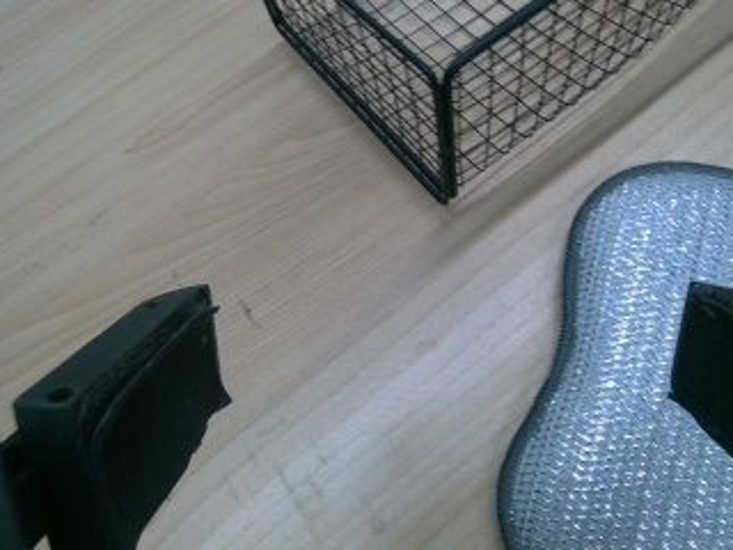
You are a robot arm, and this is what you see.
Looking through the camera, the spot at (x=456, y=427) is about 186 millimetres away.
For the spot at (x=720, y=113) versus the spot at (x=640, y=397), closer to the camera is the spot at (x=640, y=397).
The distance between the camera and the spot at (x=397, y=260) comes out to 215 millimetres.
